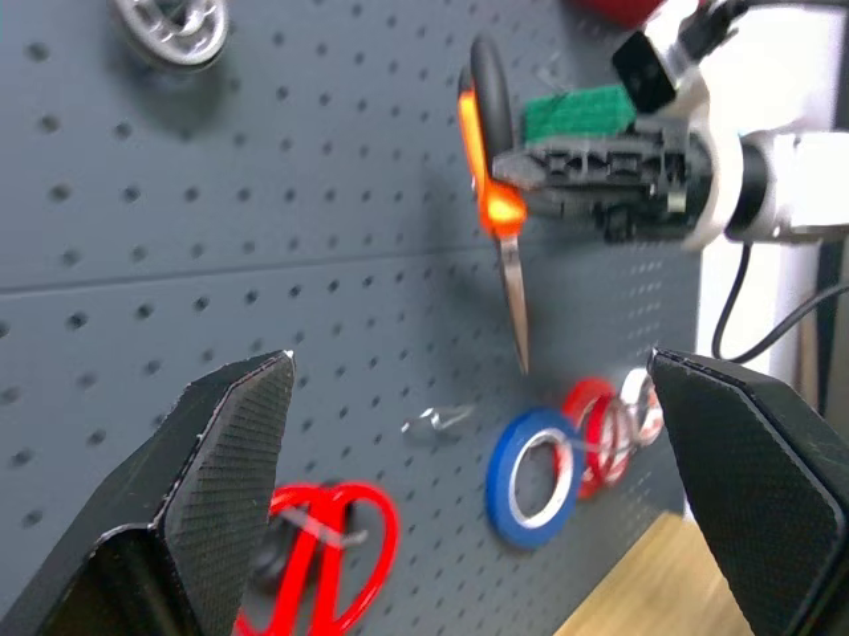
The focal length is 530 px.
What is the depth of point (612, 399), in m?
0.50
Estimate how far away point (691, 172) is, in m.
0.26
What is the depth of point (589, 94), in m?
0.38
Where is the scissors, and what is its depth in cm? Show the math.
Pixel: (482, 100)
Edges: (479, 209), (525, 201)
Apparent size = sqrt((525 - 479)^2 + (209 - 201)^2) = 47 px
True size: about 2.3 cm
Distance = focal length * true size / apparent size = 530 * 2.3 / 47 = 25.9 cm
